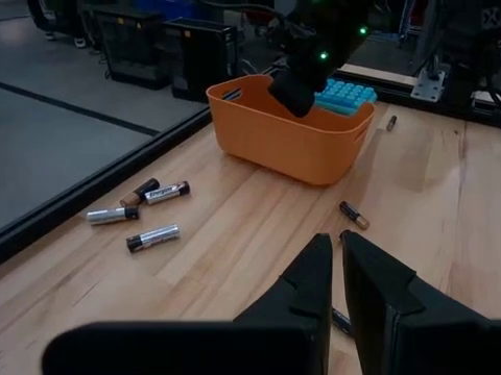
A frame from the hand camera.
Operator: Fingertips to the small orange plastic bin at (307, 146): how far?
Robot: 28.3 centimetres
